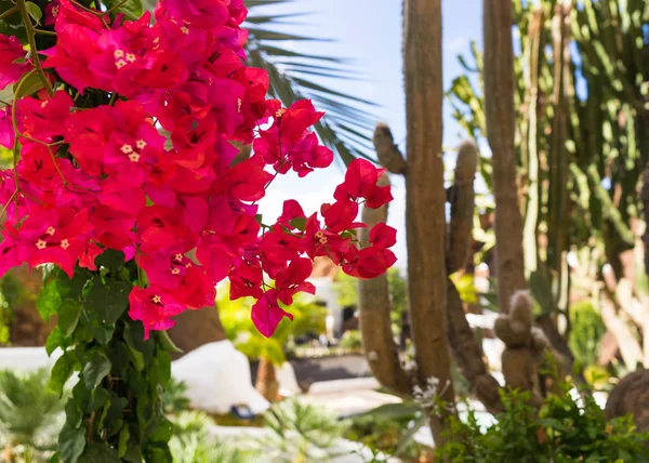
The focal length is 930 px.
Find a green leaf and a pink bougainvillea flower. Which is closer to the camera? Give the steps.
Green leaf: at (107, 300), depth ≈ 98.5 cm
Pink bougainvillea flower: at (363, 184), depth ≈ 85.6 cm
Compare the depths: 85.6 < 98.5
Answer: pink bougainvillea flower
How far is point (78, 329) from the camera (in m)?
1.01
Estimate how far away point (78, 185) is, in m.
0.84
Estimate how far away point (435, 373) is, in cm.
127.9
